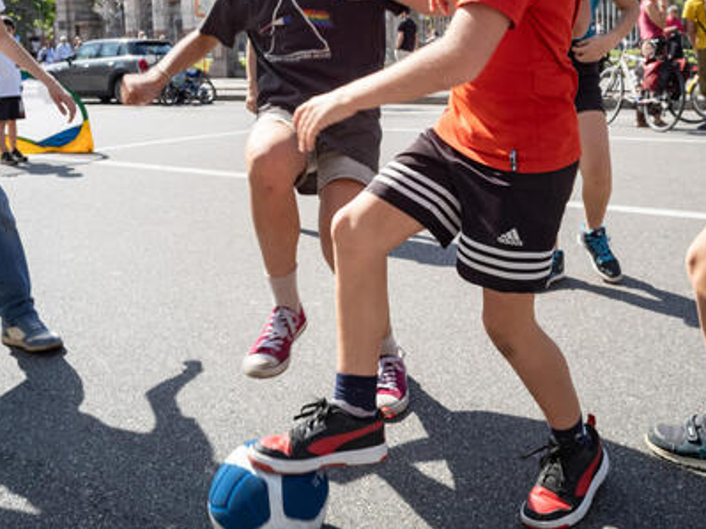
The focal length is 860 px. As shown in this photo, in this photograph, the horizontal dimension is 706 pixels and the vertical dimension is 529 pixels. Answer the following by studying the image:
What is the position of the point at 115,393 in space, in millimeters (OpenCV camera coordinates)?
(-899, 490, 3276)

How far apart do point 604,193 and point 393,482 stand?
101 inches

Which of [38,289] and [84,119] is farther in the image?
[84,119]

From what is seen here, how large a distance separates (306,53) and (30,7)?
45233 mm

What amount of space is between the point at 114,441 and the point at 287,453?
0.95 m

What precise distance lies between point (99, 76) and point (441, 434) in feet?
70.7

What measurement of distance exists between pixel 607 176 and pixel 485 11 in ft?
9.25

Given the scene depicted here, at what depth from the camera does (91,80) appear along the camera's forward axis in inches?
892

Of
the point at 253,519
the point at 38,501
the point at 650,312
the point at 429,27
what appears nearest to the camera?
the point at 253,519

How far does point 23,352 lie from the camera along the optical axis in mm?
3731

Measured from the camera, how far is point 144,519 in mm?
2373

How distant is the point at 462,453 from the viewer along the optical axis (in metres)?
2.71

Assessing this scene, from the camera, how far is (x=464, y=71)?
6.09 ft

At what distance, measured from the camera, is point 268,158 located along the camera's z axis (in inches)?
115

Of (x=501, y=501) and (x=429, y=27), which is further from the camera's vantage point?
(x=429, y=27)

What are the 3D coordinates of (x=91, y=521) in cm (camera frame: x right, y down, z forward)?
(-72, 71, 238)

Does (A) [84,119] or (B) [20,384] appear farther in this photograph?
(A) [84,119]

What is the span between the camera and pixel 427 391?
3.20 m

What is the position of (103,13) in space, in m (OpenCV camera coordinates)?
(-13.96, -14.08, 48.01)

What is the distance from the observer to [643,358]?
3462 millimetres

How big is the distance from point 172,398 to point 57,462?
0.55m

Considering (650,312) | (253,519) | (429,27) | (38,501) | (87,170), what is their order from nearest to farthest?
(253,519), (38,501), (650,312), (87,170), (429,27)

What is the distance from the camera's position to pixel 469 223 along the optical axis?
2205 millimetres
